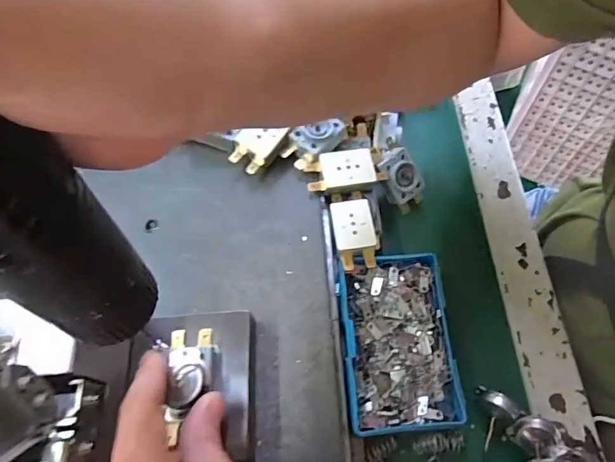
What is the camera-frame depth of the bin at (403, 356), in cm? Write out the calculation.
Opposite edges: (390, 256), (409, 432)
True size across the view ≈ 11.8 cm
Size in the image = sqrt((409 - 390)^2 + (432 - 256)^2) = 177 px
Focal length ≈ 460 px
Depth = focal length * true size / size in the image = 460 * 11.8 / 177 = 30.7 cm
